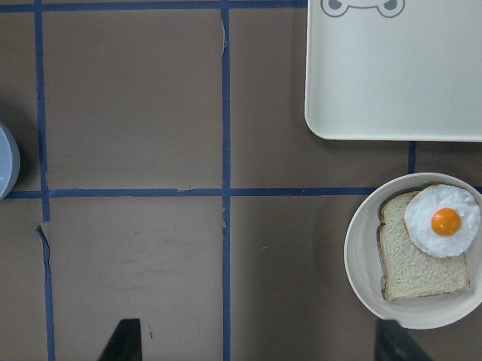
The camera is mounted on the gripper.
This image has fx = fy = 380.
Q: lateral offset of the plate located at (432,311) from the end effector's fingertips. Round it. 25 cm to the right, more or less.
Camera view: the fried egg located at (441,217) left or right of the gripper? right
Left of the end effector or right of it, where's the bread located at (414,274)? Pretty sure it's right.
how far do I still have to push forward to be even with the plate located at (432,311)
Round it. Still 32 cm.
How far must the jaws travel forward to reach the level of the fried egg located at (441,217)? Round it. Approx. 31 cm.
